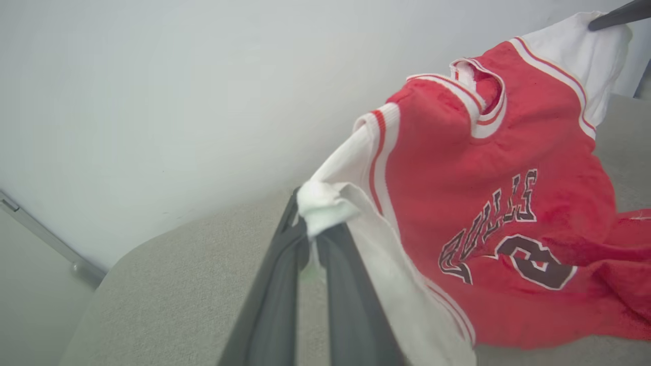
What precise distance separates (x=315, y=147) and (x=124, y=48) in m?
0.43

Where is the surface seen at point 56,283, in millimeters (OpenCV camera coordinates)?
(-655, 266, 570)

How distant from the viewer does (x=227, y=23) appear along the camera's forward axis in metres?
0.47

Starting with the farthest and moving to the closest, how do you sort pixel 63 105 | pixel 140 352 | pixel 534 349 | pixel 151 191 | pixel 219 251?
pixel 151 191 → pixel 63 105 → pixel 219 251 → pixel 140 352 → pixel 534 349

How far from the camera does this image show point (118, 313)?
34.6 cm

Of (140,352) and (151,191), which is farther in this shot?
(151,191)

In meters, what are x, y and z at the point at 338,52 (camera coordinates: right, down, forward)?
(0.032, -0.269, 0.541)

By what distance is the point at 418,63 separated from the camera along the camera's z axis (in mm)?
597

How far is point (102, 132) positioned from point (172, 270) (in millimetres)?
357

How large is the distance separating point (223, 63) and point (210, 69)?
30 mm

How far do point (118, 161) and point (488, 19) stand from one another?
0.93m

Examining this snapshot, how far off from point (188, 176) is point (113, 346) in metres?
0.38

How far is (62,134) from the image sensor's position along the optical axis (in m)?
0.49

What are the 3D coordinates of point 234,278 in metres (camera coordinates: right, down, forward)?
(-0.121, 0.141, 0.338)

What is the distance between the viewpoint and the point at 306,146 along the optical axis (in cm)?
63.7

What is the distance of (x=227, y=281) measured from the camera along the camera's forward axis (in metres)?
0.34

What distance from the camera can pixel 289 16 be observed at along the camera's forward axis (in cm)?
48.6

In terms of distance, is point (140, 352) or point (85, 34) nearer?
point (140, 352)

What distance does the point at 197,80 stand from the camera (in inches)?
19.92

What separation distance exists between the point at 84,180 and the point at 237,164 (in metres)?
0.35

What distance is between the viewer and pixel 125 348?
297mm

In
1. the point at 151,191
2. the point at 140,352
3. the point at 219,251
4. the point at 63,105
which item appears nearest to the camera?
the point at 140,352

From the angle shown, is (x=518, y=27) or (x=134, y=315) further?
(x=518, y=27)
